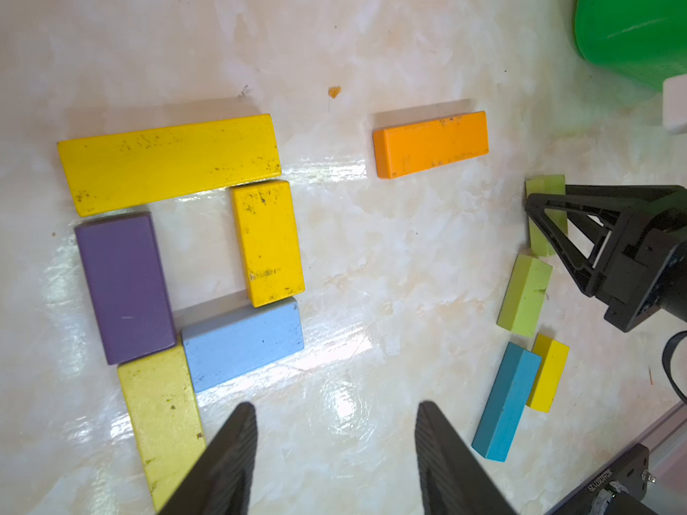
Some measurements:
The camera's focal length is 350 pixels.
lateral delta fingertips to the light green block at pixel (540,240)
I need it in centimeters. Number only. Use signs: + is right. +16.6
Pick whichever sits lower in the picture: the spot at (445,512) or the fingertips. the spot at (445,512)
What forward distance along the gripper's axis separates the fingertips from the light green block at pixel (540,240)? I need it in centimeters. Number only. 18.8
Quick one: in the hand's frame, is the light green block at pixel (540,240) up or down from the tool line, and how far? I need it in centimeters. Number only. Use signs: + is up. -5.5
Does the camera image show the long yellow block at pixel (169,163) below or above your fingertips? above
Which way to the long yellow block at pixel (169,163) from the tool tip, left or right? left
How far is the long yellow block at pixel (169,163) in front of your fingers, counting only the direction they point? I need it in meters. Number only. 0.089
